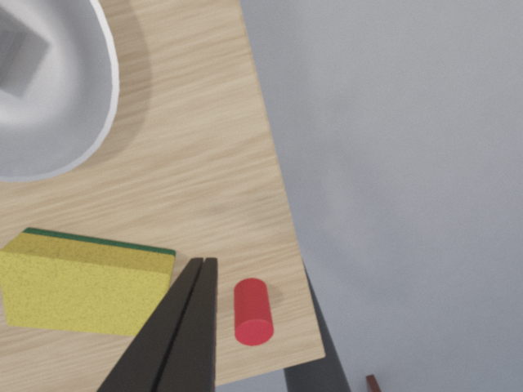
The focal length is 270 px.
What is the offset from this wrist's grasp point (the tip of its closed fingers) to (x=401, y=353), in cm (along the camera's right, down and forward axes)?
(85.1, 90.2, 146.3)

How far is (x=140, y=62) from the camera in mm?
155

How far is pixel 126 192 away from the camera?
0.19 metres

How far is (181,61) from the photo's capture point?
15.7cm

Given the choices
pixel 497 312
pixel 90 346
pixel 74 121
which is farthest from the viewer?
pixel 497 312

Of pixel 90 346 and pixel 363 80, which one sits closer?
pixel 90 346

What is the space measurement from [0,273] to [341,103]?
0.90 meters

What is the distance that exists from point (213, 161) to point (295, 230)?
0.93 metres

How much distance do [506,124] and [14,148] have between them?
134.4 centimetres

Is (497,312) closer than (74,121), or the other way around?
(74,121)

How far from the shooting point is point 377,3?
0.76 metres

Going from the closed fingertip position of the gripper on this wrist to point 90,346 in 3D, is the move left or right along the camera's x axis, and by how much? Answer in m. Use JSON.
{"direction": "left", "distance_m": 0.142}

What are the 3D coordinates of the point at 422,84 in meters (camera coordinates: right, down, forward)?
(0.531, -0.367, 0.877)

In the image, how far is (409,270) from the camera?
126.6 cm

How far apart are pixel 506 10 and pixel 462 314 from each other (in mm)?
1424

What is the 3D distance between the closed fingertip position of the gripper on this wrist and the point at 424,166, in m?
1.12

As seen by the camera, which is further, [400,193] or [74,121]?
[400,193]

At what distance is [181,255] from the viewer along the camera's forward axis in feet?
0.72

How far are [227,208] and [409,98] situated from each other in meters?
0.93

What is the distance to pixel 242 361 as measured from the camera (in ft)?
0.96

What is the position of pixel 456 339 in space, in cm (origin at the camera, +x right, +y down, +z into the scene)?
(115.4, 84.6, 157.3)

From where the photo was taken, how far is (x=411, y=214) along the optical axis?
1.11 m

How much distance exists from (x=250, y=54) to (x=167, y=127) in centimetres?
6.9

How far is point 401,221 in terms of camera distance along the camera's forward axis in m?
1.13

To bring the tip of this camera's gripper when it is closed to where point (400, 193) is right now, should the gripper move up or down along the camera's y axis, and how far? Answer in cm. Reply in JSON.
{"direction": "up", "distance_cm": 3.9}

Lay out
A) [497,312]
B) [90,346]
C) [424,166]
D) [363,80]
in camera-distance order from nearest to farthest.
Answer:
1. [90,346]
2. [363,80]
3. [424,166]
4. [497,312]

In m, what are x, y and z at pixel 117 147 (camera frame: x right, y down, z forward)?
(-0.095, -0.032, 0.175)
